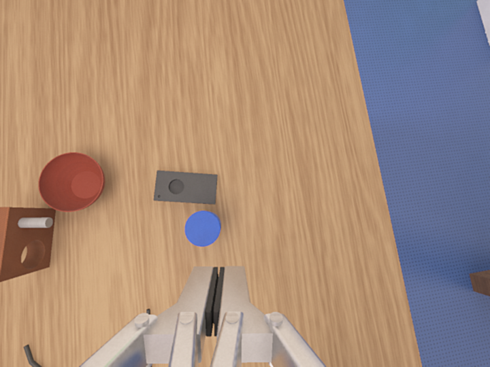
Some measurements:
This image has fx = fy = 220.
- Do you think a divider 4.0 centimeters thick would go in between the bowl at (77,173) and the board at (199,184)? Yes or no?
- Yes.
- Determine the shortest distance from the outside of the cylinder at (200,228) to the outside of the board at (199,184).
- 1.3 centimeters.
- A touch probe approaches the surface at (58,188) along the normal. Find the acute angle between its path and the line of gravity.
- 53°.
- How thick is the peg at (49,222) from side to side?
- 1.4 centimeters.
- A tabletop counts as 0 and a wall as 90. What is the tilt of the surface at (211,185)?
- 0°.
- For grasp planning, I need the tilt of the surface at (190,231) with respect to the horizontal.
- 0°.
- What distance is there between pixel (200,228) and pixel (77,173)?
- 24.8 centimeters.
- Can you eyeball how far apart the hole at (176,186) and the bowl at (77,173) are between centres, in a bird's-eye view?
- 15.4 centimeters.
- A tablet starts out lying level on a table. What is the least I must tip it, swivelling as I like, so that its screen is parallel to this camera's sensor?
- 9°.
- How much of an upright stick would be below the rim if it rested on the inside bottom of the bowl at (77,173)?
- 3.7 centimeters.
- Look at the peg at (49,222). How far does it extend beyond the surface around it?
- 3.5 centimeters.
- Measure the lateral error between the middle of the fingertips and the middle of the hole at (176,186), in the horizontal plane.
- 11.4 centimeters.
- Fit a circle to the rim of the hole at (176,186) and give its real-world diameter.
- 2.7 centimeters.
